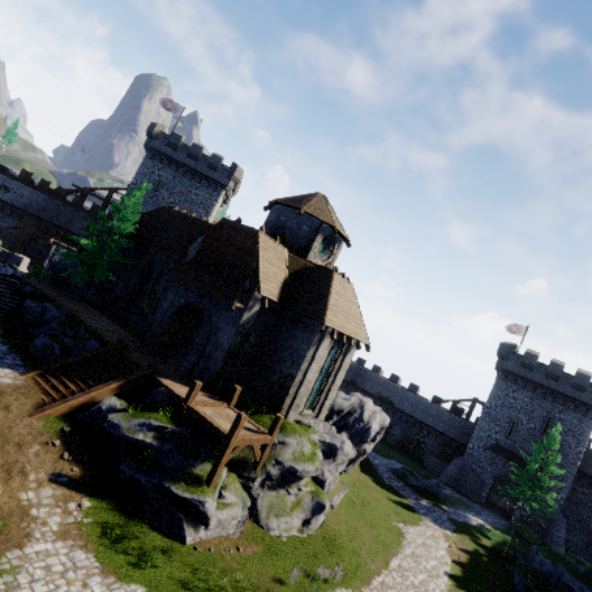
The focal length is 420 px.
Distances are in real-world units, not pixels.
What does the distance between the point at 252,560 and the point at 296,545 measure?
3208 millimetres

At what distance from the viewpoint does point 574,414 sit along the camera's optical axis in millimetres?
42668

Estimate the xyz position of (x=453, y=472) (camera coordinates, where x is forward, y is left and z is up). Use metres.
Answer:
(46.40, -17.48, -19.50)

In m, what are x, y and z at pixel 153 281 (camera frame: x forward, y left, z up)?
(31.40, 10.55, 1.17)

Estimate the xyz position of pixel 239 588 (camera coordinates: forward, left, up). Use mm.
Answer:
(15552, 2014, -10516)

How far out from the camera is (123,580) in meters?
13.6

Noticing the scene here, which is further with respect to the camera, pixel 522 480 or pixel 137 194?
pixel 522 480

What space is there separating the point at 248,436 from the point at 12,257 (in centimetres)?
2969

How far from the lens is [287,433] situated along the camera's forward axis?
2175cm

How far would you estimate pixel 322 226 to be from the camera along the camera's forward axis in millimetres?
26748

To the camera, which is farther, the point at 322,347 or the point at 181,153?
the point at 181,153

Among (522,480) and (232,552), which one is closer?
(232,552)

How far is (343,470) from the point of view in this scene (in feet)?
93.3

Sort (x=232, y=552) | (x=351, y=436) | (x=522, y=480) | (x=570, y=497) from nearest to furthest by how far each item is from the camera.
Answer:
(x=232, y=552)
(x=351, y=436)
(x=522, y=480)
(x=570, y=497)

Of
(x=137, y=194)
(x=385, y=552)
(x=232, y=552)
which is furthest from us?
(x=137, y=194)

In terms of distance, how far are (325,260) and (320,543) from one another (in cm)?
1667

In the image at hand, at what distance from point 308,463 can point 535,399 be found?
34635 millimetres

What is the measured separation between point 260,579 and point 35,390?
12.2 meters

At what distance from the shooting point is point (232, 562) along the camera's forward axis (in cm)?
1677

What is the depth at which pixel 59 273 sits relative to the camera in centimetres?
3104

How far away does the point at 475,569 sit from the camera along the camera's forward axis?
27.2 meters

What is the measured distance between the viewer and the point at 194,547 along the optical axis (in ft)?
54.4

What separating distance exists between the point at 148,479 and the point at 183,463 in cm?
145
